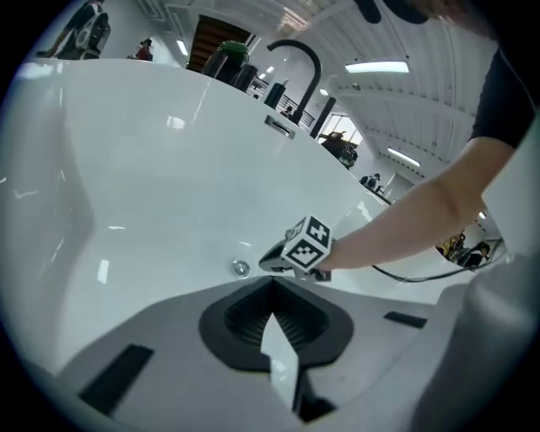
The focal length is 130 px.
1. As seen in the photo, which lies farther from the camera: the point at (244,128) or the point at pixel (240,267)? Tell me briefly.
Probably the point at pixel (240,267).
2. Distance of the point at (276,126) from the lens? Round it. Tell me briefly.
Close to 33 cm.
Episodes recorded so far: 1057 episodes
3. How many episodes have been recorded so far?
A total of 1057 episodes have been recorded so far.
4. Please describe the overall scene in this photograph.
A wide-angle view looks across a glossy white basin, with a gripper in the foreground and a person's arm reaching in from the right. A cube bearing black-and-white marker patterns is near the person's hand, and a dark curved faucet rises behind the basin. The background is a bright indoor space with a white ceiling and strip lights.
5. what is distance of the overflow plate at pixel (279,126) to the camera
Round it. Tell me briefly.
That's 33 cm.
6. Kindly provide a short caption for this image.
Arm reaching into a white basin
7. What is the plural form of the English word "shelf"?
The plural form of "shelf" is "shelves".
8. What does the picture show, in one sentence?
The picture shows a person's arm reaching into a shiny white basin, with a patterned cube near the hand and a gripper in the foreground.
